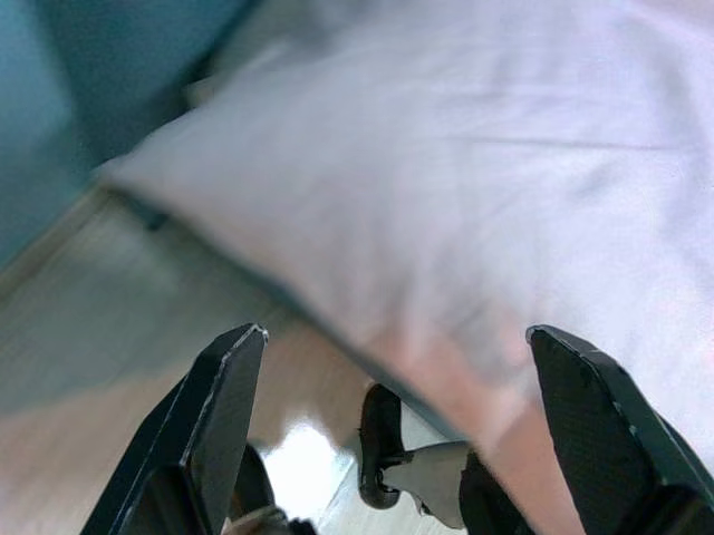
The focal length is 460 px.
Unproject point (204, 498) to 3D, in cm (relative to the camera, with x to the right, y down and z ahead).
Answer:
(-2.6, 3.8, 7.4)

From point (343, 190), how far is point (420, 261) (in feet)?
0.17

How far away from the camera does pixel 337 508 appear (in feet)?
2.25

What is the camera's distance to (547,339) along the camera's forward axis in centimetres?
10.7

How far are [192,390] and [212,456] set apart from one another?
1.2 centimetres

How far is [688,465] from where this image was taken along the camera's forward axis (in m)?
0.07

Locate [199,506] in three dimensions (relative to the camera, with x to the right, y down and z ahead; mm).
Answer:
(-26, 38, 72)

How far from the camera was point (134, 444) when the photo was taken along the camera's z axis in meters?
0.07

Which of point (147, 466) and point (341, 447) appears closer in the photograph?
point (147, 466)

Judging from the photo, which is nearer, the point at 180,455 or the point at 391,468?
the point at 180,455

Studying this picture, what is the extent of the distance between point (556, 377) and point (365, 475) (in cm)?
65.0

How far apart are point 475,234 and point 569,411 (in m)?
0.11

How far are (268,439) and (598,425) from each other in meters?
0.67

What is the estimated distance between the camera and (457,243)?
192 mm

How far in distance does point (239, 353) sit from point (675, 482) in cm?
7.7

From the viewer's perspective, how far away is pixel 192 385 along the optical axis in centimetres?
8.1

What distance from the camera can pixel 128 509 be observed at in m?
0.06

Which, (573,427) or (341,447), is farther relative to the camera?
(341,447)

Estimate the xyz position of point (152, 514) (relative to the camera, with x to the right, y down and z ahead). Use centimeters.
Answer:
(-3.0, 3.6, 6.6)

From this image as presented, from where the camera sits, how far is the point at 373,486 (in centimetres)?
67.0

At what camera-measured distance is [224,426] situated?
83 millimetres
